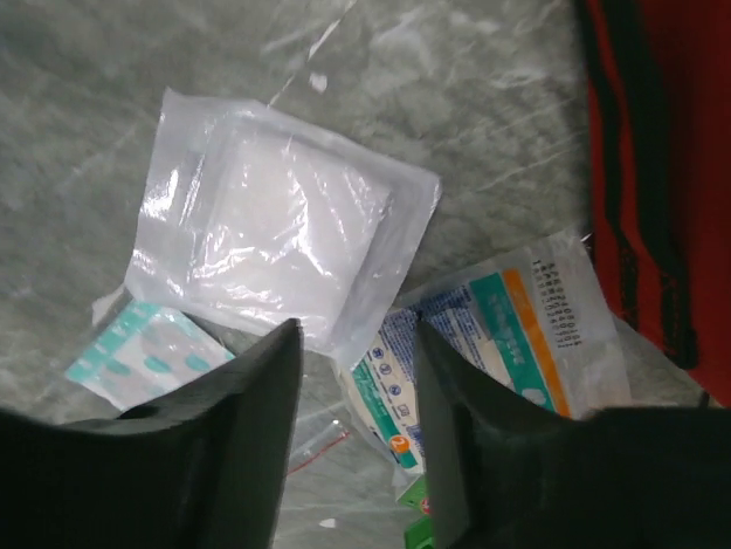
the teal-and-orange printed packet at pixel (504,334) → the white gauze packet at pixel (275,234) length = 11.0 cm.
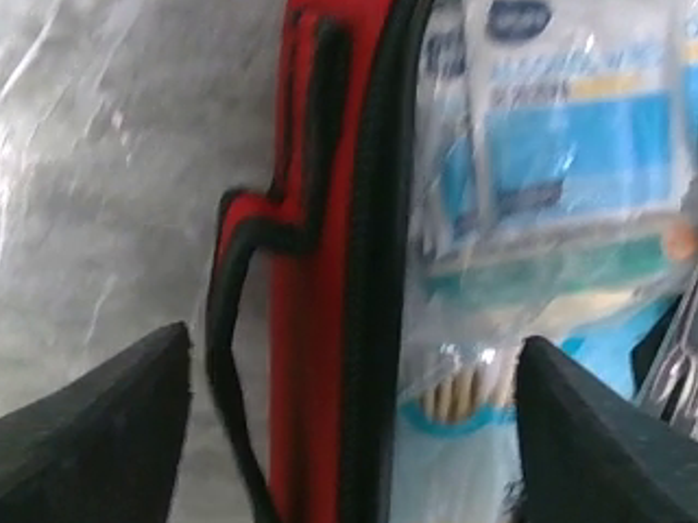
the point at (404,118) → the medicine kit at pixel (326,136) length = 1.6 cm.
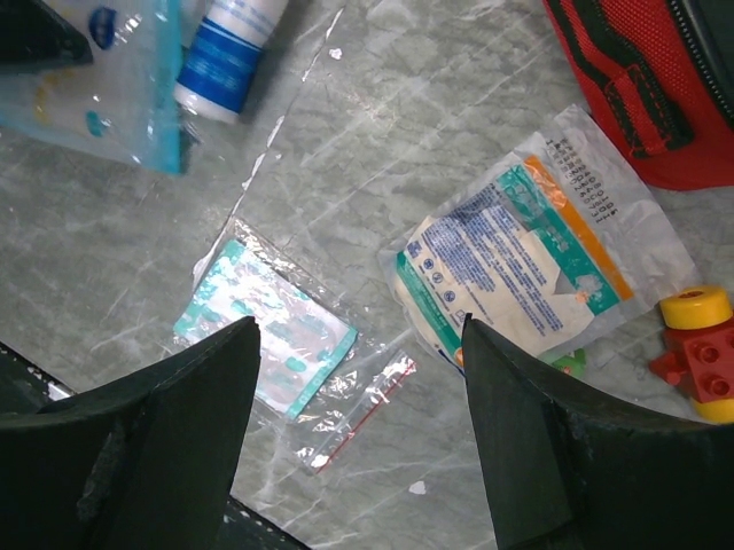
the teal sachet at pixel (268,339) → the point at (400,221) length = 9.9 cm.
